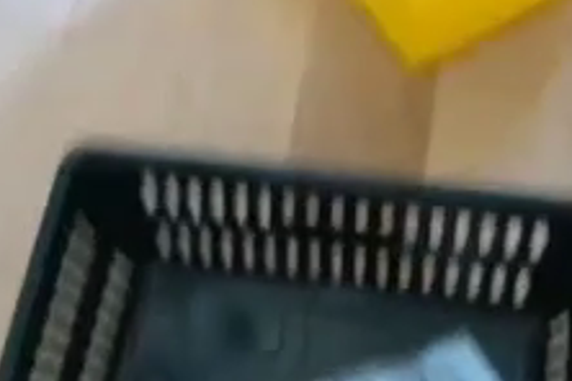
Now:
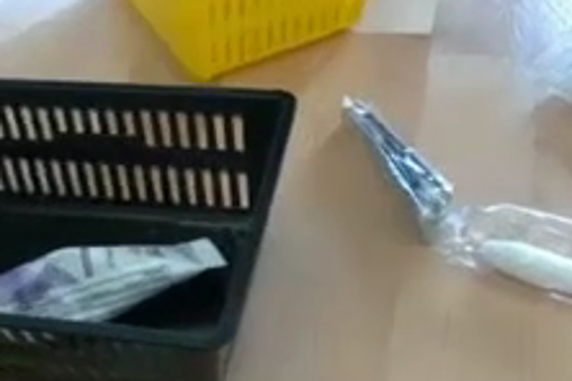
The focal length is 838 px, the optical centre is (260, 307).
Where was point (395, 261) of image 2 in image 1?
out of view
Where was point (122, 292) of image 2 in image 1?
out of view
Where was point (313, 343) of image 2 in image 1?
out of view
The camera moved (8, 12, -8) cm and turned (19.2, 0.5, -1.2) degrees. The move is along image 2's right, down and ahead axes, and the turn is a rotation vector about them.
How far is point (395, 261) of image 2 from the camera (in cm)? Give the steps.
In image 1: out of view, so can't triangulate
Depth by eye: about 30.5 cm
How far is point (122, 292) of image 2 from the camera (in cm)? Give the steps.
In image 1: out of view, so can't triangulate
Depth by eye: about 28.6 cm
